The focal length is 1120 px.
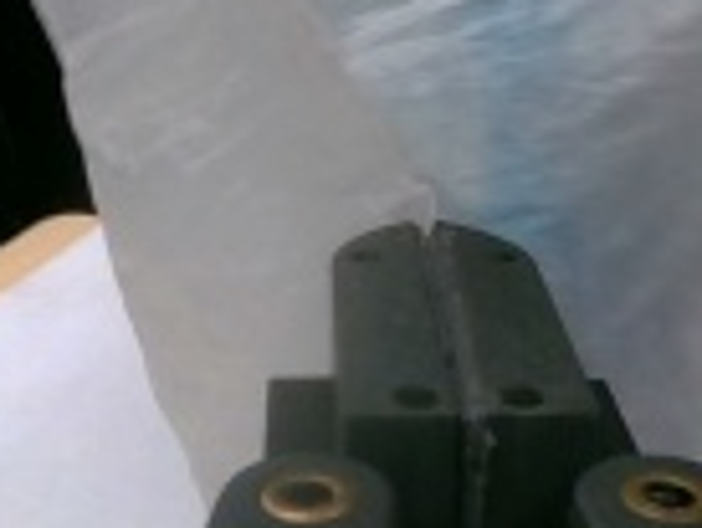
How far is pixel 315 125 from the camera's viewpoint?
0.132 metres

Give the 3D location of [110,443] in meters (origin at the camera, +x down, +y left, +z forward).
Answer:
(0.088, 0.118, 0.543)

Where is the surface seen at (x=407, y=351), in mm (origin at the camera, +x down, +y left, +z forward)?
(7, -5, 91)

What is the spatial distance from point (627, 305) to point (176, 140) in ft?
0.212

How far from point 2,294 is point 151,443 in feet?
0.636

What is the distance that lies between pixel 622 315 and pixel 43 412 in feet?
1.522

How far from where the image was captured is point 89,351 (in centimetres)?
62.0

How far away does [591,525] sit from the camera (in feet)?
0.232

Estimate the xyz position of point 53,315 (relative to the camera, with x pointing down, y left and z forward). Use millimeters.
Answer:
(30, 177, 657)

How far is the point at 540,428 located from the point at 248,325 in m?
0.074

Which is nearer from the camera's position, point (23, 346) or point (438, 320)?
point (438, 320)

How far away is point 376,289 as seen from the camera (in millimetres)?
106

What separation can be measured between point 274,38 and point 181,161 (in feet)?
0.074

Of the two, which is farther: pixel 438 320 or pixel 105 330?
pixel 105 330

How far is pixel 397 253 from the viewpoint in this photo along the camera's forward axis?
4.69 inches

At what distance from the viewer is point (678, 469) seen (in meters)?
0.076

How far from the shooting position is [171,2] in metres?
0.135

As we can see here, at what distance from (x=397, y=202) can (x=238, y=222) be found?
22 mm

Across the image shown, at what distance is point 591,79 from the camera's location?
5.52 inches

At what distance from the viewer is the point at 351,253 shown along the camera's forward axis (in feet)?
0.390
